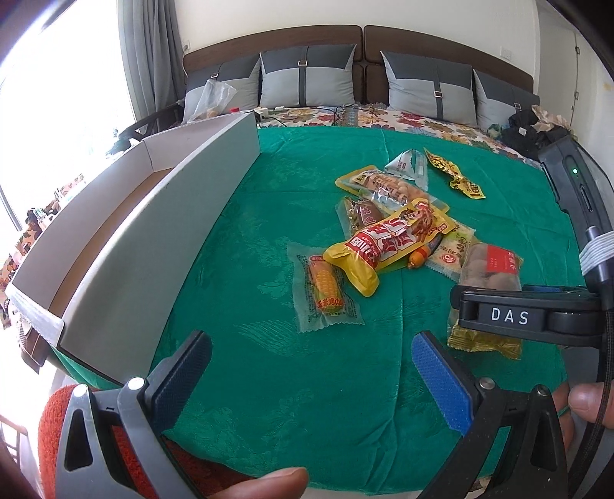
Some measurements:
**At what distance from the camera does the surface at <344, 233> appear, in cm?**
Roughly 27.5 cm from the viewpoint.

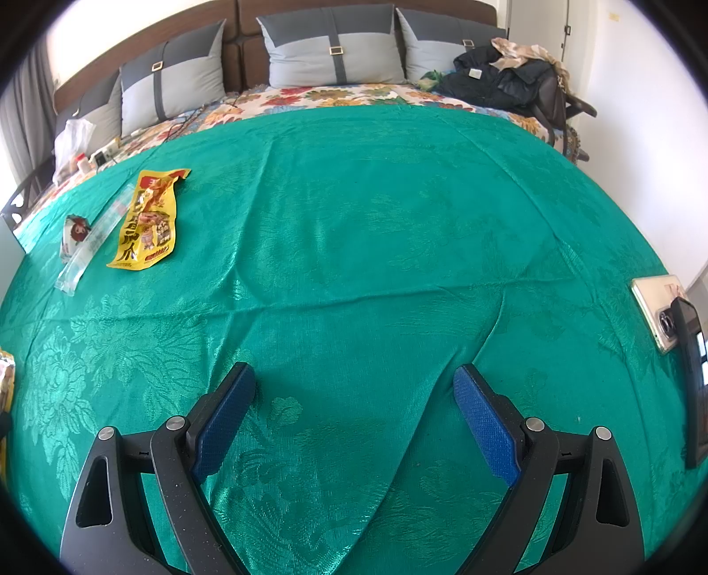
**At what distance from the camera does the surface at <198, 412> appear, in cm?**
Roughly 7.4 cm from the viewpoint.

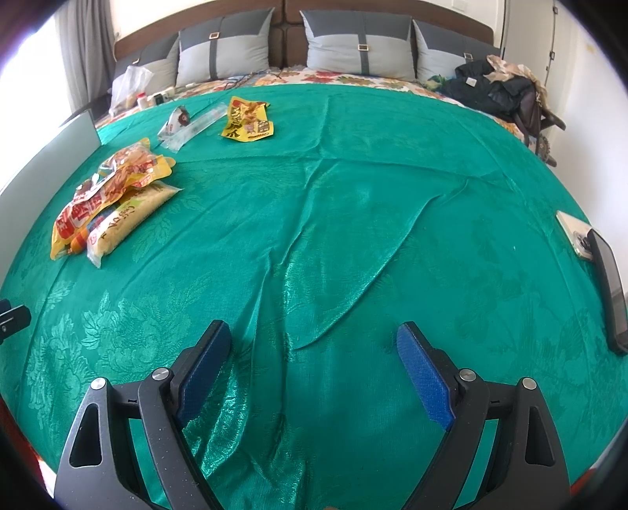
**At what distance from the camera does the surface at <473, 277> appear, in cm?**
Roughly 13.6 cm from the viewpoint.

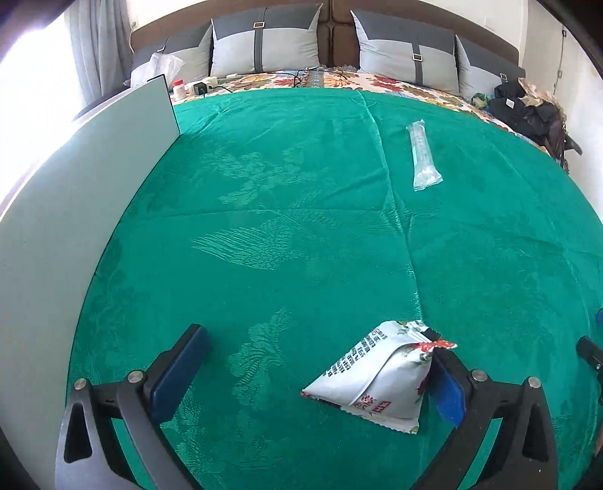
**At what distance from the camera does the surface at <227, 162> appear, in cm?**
Roughly 20.6 cm from the viewpoint.

